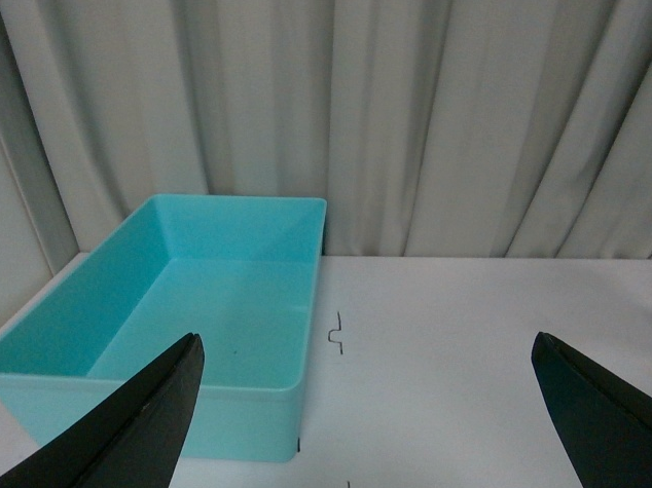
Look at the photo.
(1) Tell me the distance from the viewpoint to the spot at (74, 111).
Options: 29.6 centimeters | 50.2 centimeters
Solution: 50.2 centimeters
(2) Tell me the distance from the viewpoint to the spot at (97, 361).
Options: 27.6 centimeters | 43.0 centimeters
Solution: 43.0 centimeters
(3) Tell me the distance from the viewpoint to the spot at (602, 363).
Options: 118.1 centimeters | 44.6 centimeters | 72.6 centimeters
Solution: 44.6 centimeters
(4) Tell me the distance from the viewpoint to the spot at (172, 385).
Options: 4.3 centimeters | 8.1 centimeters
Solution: 8.1 centimeters
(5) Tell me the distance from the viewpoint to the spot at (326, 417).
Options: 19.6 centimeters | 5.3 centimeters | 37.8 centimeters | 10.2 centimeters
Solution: 37.8 centimeters
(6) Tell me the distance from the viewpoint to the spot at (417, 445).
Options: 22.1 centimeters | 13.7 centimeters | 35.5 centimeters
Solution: 35.5 centimeters
